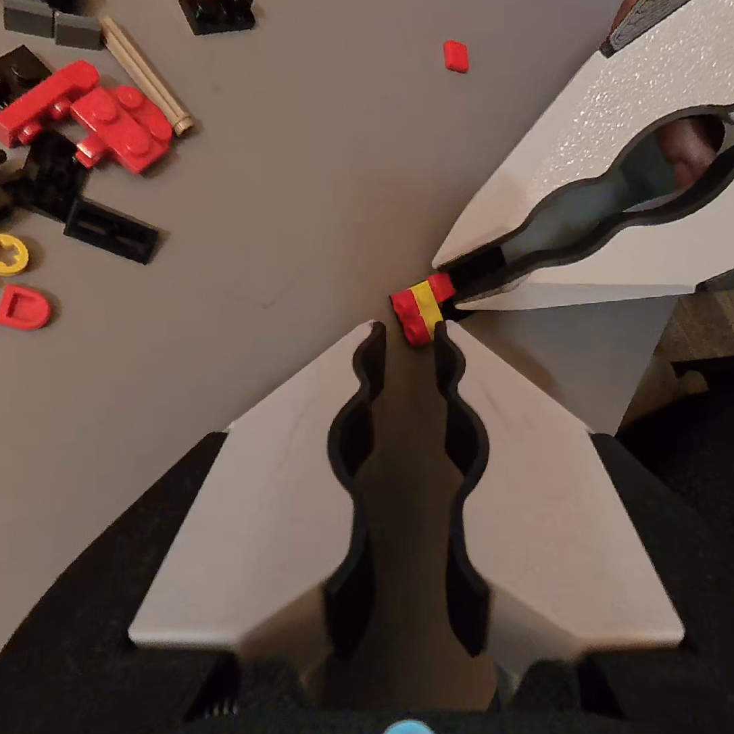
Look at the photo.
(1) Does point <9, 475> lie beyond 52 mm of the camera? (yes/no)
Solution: yes
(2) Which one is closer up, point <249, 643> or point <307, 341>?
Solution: point <249, 643>
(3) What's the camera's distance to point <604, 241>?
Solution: about 135 mm
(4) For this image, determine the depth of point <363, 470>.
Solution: about 150 mm
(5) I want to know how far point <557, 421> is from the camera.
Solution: about 96 mm
